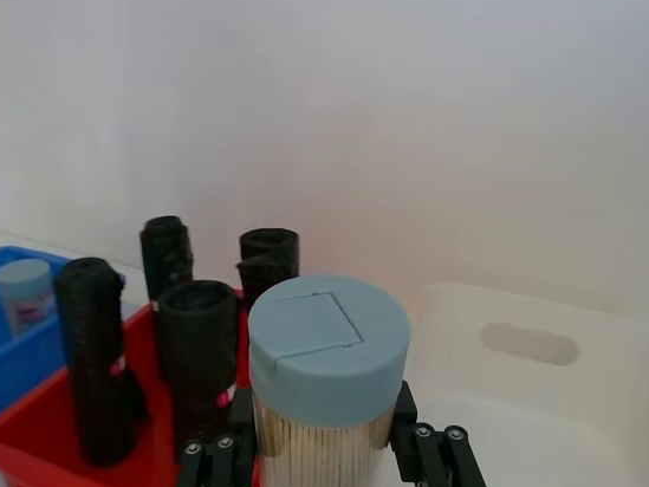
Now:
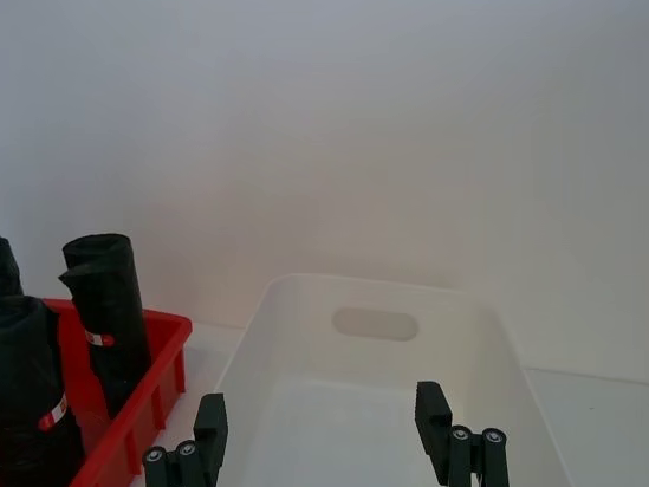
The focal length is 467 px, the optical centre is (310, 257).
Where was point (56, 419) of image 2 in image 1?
[229, 397]
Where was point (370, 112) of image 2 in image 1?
[547, 123]
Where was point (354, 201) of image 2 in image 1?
[514, 214]
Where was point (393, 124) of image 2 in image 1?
[571, 136]
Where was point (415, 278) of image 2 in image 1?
[572, 301]
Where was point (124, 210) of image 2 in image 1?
[277, 206]
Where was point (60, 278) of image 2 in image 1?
[237, 266]
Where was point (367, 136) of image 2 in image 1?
[539, 147]
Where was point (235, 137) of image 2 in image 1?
[397, 142]
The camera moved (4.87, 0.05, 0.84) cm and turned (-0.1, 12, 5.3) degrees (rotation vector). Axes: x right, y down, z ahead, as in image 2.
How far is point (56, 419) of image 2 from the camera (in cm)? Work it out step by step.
In image 1: (229, 397)
Lens distortion: small
With the camera's turn undone = (229, 397) rotated by (0.1, -12, -5.3) degrees = (138, 416)
Shift in x = 138 - 56 = 82 px
Pixels from centre = 138 - 310 = -172 px
Depth = (focal length * move right - pixels from centre * move ahead) / shift = (467 * 4.87 - (-172) * 0.84) / 82 = (2274.29 - (-144.48)) / 82 = 2418.77 / 82 = 29.5 cm
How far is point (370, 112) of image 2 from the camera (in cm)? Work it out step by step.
In image 1: (547, 123)
Lens distortion: small
With the camera's turn undone = (547, 123) rotated by (0.1, -12, -5.3) degrees = (423, 117)
Shift in x = 423 - 370 = 53 px
Pixels from centre = 423 - 310 = 113 px
Depth = (focal length * move right - pixels from centre * move ahead) / shift = (467 * 4.87 - 113 * 0.84) / 53 = (2274.29 - 94.92) / 53 = 2179.37 / 53 = 41.1 cm
